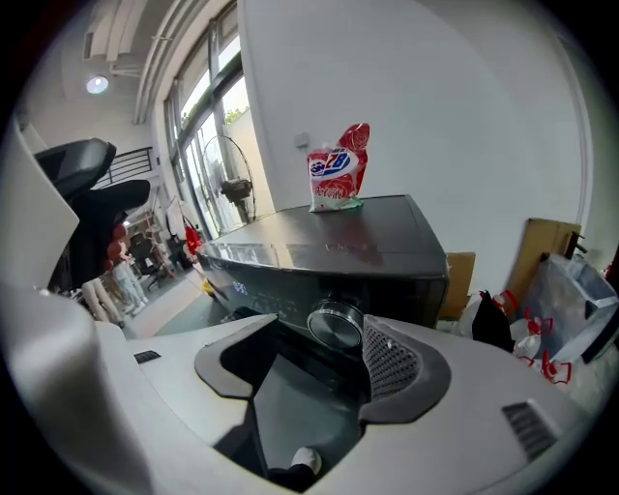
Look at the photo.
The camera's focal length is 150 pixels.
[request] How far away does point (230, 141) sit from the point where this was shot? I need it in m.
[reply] about 1.5 m
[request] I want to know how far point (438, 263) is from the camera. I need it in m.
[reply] about 0.1 m
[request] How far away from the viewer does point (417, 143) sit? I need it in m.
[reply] about 0.5 m
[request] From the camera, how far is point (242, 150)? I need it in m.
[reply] about 1.4 m
